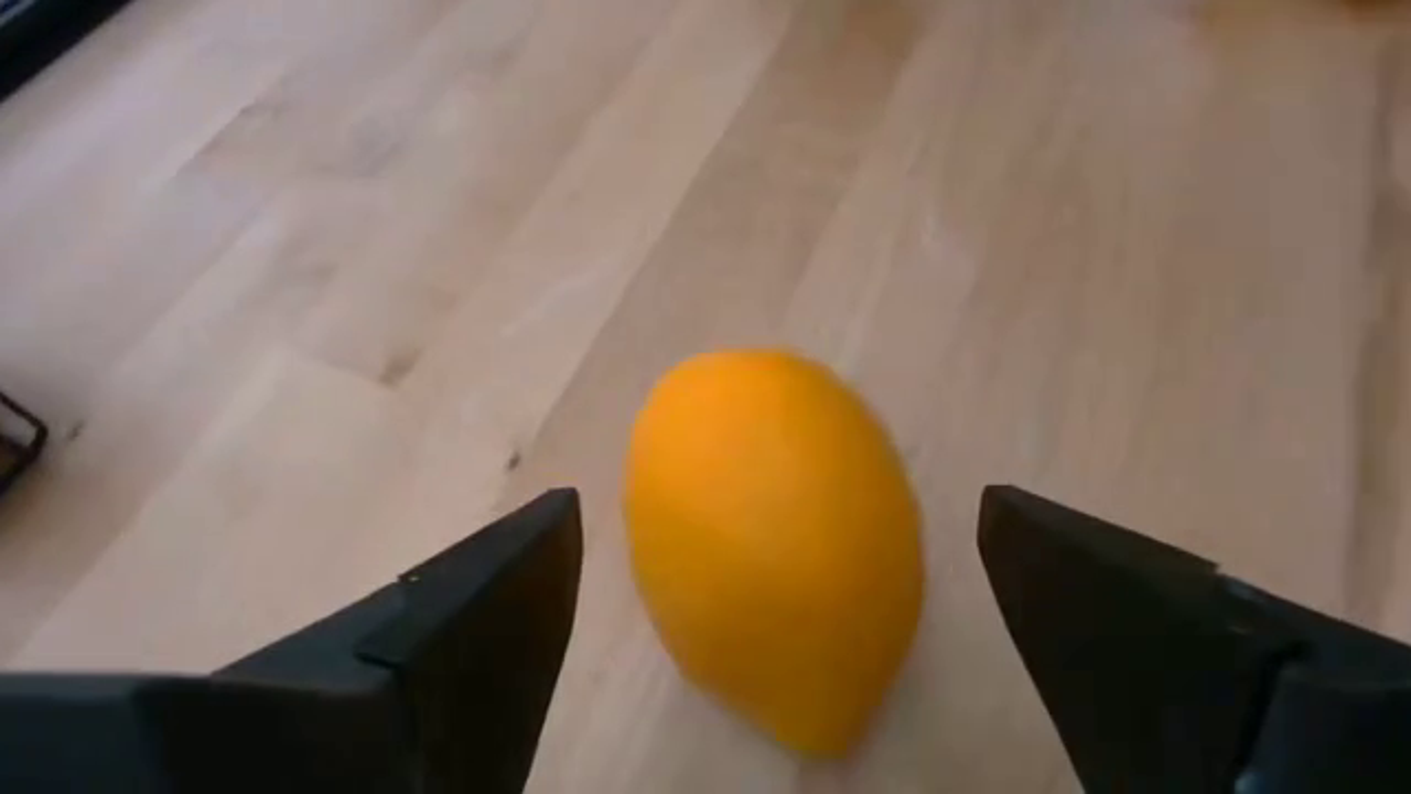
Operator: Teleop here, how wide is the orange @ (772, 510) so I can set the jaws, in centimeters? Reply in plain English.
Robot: Measured across, the orange @ (772, 510) comes to 5.2 centimeters.
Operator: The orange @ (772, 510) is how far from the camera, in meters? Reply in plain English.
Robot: The orange @ (772, 510) lies at roughly 0.119 meters from the camera.
